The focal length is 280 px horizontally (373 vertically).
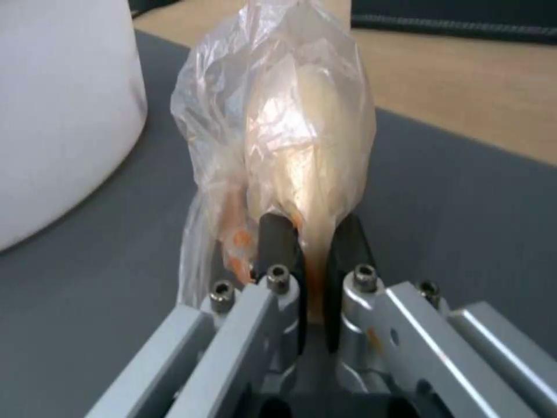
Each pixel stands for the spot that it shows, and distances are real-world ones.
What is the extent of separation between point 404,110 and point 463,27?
124 millimetres

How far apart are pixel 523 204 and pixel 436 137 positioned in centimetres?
5.4

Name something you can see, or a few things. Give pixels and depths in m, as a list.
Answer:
- tan bun [301,144]: 0.104 m

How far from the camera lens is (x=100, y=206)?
17.1cm

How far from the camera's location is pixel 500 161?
15.3 cm

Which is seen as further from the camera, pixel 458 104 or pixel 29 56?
pixel 458 104

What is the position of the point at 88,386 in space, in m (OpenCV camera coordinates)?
(-0.073, 0.051, 0.107)

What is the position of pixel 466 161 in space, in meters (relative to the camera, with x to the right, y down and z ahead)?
(0.104, -0.021, 0.157)

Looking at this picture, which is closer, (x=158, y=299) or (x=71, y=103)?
(x=158, y=299)

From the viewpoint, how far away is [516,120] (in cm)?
17.5

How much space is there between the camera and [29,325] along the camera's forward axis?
12.6cm

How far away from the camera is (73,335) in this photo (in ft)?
0.397

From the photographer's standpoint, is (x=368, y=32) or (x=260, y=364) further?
(x=368, y=32)

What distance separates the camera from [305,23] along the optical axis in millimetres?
123

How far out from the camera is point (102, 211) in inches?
6.60

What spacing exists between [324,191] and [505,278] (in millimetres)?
80

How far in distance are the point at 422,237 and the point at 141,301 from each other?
130mm

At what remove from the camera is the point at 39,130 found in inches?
5.55
